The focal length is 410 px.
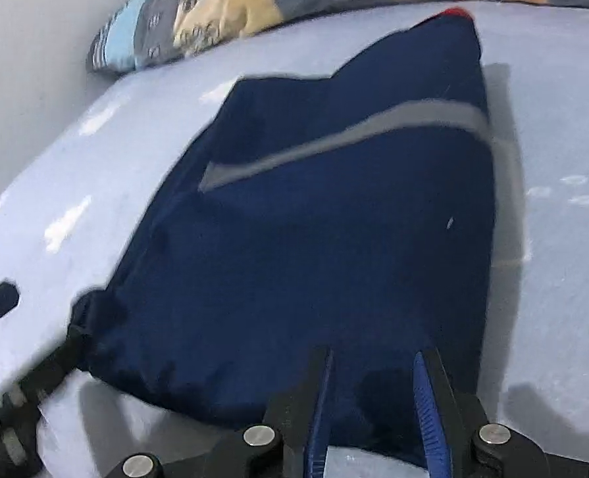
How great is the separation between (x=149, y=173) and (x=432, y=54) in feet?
1.130

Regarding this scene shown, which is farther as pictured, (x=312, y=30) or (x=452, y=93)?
(x=312, y=30)

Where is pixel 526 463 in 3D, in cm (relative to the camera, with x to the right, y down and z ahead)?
(4.3, 4.4, 5.9)

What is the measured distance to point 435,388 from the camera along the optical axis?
0.301ft

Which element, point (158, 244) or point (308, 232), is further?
point (158, 244)

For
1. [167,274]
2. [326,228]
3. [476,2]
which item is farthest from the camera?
[476,2]

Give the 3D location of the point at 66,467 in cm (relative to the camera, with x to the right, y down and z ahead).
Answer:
(-18.4, 16.7, 23.6)

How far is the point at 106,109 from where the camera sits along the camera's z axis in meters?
0.815

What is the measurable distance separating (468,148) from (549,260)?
0.082 metres

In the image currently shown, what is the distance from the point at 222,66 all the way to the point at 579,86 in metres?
0.579

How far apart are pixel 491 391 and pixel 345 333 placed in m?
0.077

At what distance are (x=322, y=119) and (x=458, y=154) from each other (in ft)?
0.374

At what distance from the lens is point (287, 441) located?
0.079 meters

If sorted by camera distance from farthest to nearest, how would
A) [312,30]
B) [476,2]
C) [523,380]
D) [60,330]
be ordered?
[312,30], [476,2], [60,330], [523,380]

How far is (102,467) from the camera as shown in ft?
0.740

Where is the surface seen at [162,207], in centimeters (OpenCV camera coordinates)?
(-10.1, -2.4, 29.8)

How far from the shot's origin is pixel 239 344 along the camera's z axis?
0.204 metres

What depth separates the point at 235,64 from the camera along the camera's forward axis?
0.653 metres

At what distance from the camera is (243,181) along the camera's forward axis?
278mm

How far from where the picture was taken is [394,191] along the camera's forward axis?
0.215m

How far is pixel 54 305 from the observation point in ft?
1.201

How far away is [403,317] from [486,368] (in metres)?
0.053

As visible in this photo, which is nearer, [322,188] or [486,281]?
[486,281]
